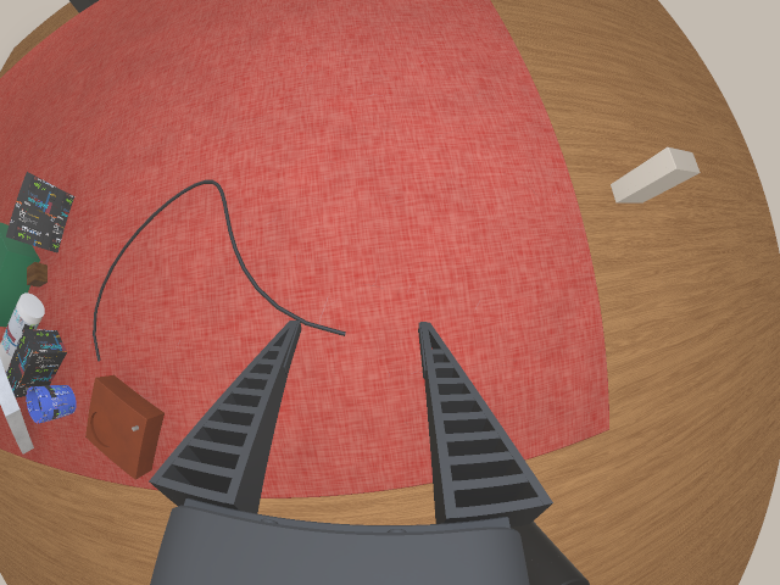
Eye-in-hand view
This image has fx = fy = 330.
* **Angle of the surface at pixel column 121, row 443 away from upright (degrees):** 90
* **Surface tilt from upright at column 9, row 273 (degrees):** 0
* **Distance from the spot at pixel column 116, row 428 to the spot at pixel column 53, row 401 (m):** 0.127
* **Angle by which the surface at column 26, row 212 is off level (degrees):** 90
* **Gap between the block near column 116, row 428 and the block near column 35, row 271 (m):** 0.218
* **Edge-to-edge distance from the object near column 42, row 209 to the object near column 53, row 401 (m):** 0.197
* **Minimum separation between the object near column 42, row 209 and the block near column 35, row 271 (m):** 0.023
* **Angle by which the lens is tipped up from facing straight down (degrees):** 7
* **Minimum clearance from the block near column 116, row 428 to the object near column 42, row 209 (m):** 0.230
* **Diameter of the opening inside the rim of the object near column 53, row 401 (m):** 0.042
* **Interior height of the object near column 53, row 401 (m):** 0.062
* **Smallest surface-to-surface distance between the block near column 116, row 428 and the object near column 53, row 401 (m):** 0.063
